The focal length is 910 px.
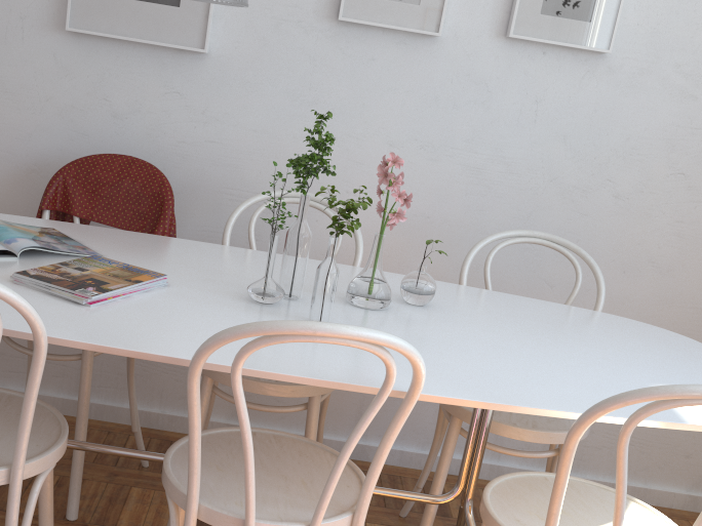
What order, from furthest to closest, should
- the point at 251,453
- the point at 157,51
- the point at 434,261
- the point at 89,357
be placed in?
the point at 434,261, the point at 157,51, the point at 89,357, the point at 251,453

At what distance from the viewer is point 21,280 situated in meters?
1.77

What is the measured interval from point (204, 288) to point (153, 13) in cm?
112

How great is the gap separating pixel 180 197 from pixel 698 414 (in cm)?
173

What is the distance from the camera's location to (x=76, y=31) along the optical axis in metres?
2.70

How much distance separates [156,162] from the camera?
9.37ft

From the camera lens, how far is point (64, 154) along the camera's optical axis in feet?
9.29

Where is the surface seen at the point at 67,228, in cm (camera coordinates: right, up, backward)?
(-73, 9, -231)

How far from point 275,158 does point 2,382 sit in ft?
3.93

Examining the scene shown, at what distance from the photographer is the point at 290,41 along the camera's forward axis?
2794 mm

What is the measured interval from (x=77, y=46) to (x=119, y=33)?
153 millimetres

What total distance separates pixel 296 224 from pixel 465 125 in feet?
3.51

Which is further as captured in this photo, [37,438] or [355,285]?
[355,285]

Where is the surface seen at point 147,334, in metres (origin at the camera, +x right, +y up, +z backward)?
(-0.37, -0.13, -1.61)

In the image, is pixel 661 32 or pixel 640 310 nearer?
pixel 661 32

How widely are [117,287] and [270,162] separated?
1158 millimetres

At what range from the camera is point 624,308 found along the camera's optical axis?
3037 mm

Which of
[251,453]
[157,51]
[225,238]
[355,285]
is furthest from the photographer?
[157,51]

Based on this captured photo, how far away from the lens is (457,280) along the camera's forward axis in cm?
299

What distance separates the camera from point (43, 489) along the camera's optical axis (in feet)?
6.03

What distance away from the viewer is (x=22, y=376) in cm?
299

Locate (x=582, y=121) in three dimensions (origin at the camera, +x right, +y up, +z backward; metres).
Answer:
(0.71, 0.44, -2.89)

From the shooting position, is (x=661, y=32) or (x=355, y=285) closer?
(x=355, y=285)
